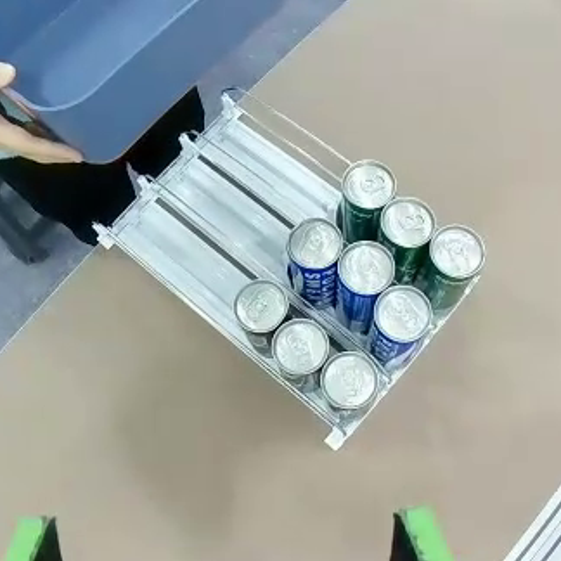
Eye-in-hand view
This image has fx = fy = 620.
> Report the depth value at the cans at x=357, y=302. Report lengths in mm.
about 565 mm
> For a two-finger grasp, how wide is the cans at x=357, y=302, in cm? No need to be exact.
about 4 cm
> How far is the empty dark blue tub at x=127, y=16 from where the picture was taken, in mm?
about 553 mm
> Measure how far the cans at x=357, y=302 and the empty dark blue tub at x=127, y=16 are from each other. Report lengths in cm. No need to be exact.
about 36 cm
